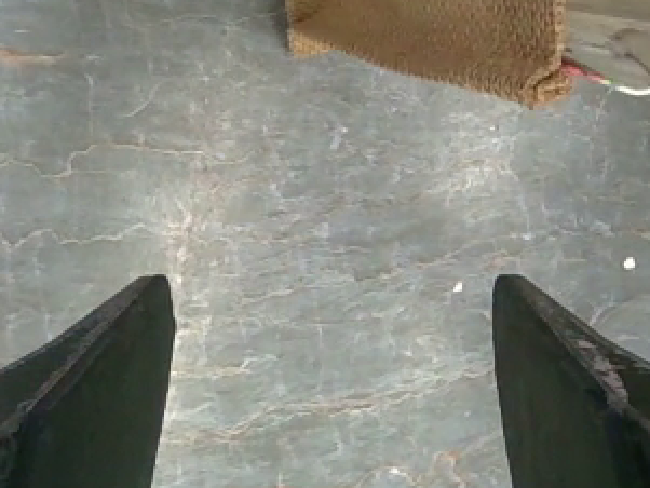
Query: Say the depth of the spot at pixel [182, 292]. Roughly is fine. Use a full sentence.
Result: The range from the camera to the spot at pixel [182, 292] is 33 cm.
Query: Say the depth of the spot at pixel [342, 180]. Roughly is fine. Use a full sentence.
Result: The range from the camera to the spot at pixel [342, 180] is 34 cm.
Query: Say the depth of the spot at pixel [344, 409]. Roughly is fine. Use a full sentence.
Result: The range from the camera to the spot at pixel [344, 409] is 38 cm.
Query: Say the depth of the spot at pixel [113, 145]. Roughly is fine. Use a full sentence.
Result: The range from the camera to the spot at pixel [113, 145] is 31 cm.
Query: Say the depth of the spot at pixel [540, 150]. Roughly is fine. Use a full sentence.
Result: The range from the camera to the spot at pixel [540, 150] is 38 cm.
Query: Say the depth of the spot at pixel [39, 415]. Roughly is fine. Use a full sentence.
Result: The range from the camera to the spot at pixel [39, 415] is 9 cm.
